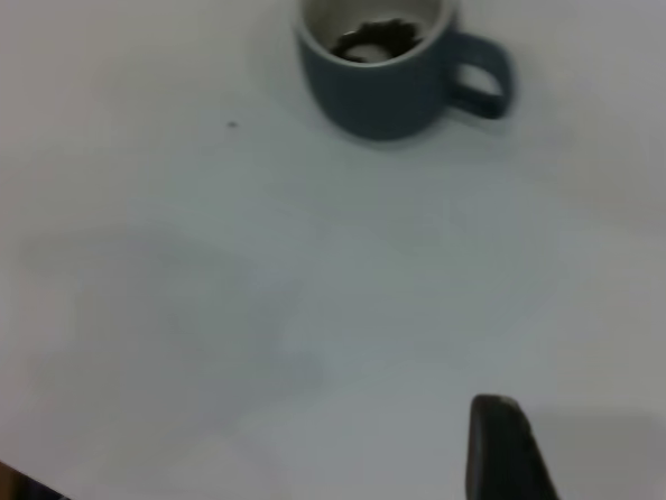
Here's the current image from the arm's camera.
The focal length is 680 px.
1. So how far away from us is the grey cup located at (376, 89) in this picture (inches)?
13.8 inches
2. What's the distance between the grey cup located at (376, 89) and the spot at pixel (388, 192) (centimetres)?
7.5 centimetres
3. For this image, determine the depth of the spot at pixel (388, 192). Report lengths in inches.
16.1 inches
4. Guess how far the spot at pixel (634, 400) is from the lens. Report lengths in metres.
0.358 metres
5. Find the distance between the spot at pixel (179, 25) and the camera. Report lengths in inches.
18.1 inches
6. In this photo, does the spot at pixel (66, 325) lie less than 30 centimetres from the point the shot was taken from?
No
